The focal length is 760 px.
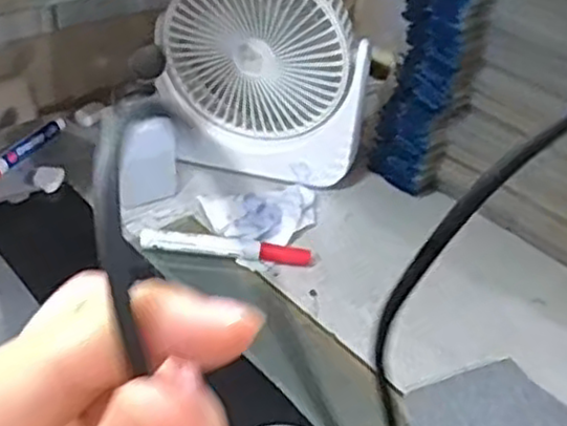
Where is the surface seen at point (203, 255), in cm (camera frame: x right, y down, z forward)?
(-6.6, 3.5, 62.2)

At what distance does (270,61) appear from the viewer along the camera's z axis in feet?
2.199

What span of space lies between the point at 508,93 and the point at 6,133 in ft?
1.599

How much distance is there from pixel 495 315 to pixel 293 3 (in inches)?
11.57

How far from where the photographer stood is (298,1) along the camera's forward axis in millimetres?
622

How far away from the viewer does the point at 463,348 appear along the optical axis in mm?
563

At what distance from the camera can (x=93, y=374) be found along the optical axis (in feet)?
0.476

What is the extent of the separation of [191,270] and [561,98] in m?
0.317

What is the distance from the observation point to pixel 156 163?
689 mm

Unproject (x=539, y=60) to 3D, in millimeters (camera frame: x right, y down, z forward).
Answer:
(192, -115, 597)

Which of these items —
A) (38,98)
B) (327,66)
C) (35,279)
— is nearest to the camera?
(35,279)

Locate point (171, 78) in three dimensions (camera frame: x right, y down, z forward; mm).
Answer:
(-105, -125, 706)

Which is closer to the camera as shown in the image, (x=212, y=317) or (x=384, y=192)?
(x=212, y=317)

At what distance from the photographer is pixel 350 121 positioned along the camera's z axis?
68.5 cm

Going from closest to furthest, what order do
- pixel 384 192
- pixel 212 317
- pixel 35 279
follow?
pixel 212 317
pixel 35 279
pixel 384 192

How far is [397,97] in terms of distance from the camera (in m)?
0.702

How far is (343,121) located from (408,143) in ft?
0.213

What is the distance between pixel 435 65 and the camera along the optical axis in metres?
0.649

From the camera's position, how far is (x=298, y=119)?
699mm

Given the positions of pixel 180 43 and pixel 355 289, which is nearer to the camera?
pixel 355 289

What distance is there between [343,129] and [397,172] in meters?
0.072

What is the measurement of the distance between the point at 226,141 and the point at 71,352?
58.0 cm

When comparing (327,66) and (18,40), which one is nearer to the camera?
(327,66)
